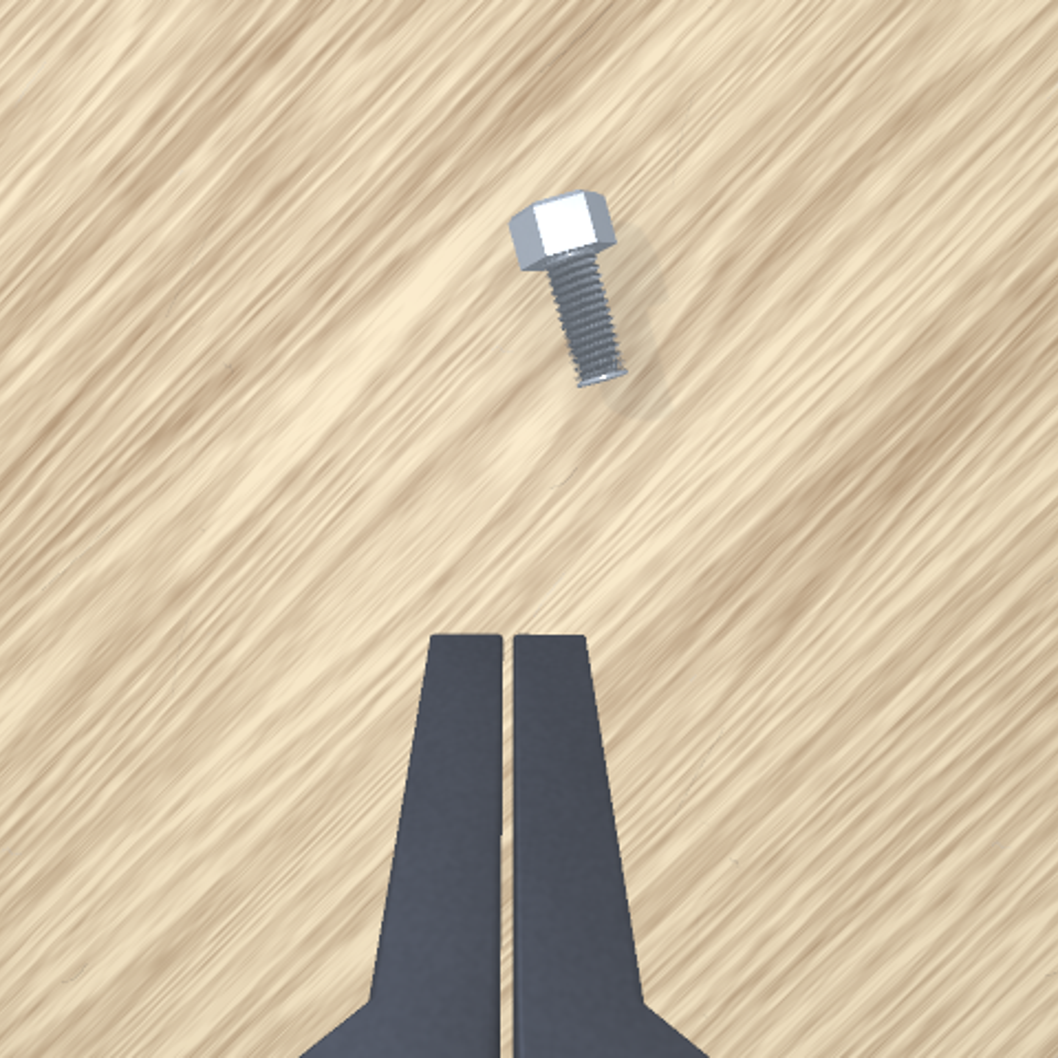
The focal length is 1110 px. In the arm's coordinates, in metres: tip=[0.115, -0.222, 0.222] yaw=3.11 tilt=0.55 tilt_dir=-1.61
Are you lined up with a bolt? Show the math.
Bolt: at (576, 285)
Where the gripper would land: (505, 560)
Offset right in the picture: about 0.015 m
Offset up in the picture: about 0.061 m
Picture right, in the arm's axes = (cos(yaw), sin(yaw)) = (cos(3.11), sin(3.11)) = (-1.000, 0.032)
Picture up, in the arm's axes = (-sin(yaw), cos(yaw)) = (-0.032, -1.000)
Move = offset right * picture right + offset up * picture up = 0.015 * (-1.000, 0.032) + 0.061 * (-0.032, -1.000) = (-0.017, -0.061) m
Goal = tip + move = (0.115, -0.222) + (-0.017, -0.061) = (0.098, -0.283) m
Distance to move = sqrt((-0.017)^2 + (-0.061)^2) = 0.063 m
Lined up (within 0.02 m)? 0.063 >= 0.02, so no
